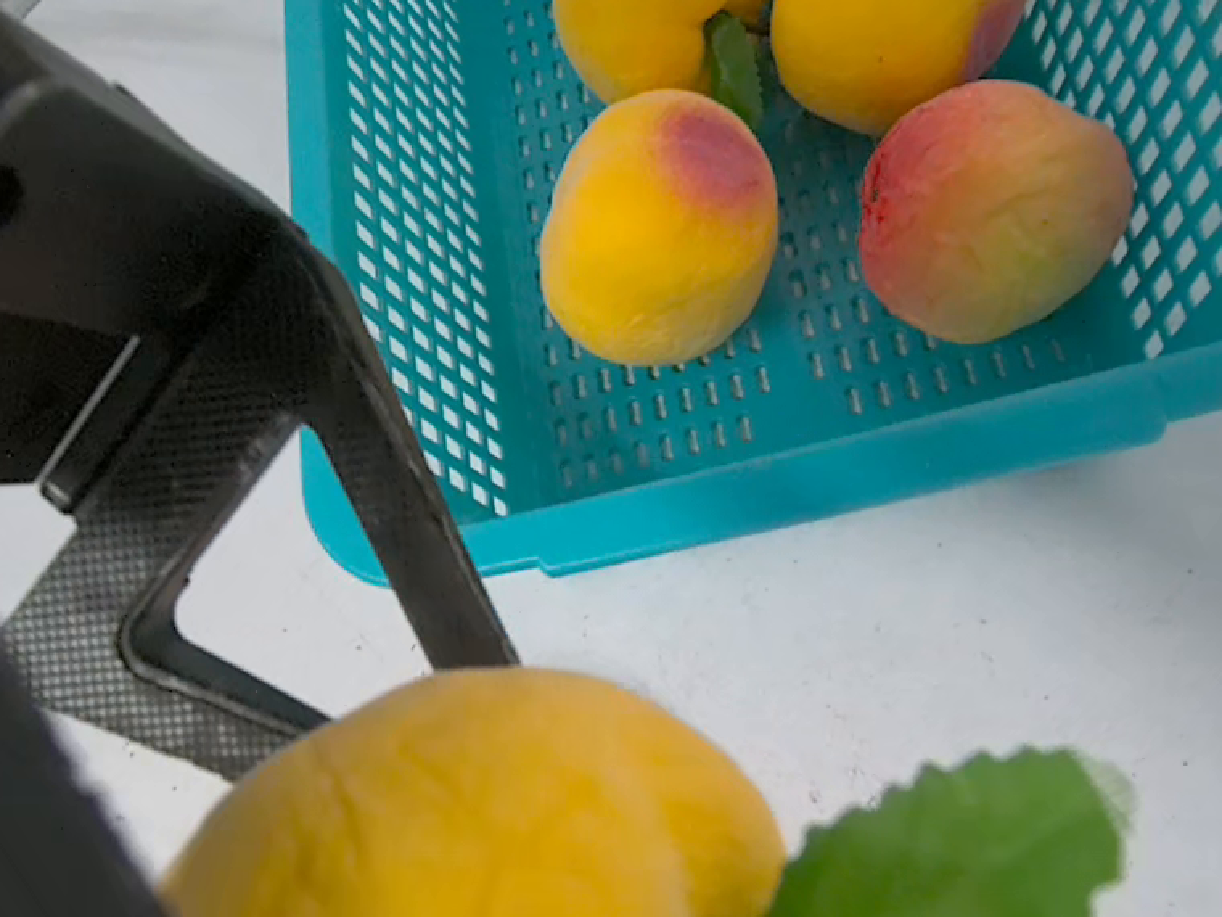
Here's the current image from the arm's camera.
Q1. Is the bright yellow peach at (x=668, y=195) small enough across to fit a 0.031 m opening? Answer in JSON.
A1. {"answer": false}

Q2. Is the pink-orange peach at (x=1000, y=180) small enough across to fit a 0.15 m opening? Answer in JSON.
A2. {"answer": true}

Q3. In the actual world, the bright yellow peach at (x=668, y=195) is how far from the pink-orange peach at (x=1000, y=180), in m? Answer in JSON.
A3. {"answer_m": 0.091}

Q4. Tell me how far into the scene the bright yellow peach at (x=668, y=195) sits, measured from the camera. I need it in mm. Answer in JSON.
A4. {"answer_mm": 319}

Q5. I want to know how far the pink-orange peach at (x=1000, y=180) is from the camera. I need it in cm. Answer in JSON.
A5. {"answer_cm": 29.0}

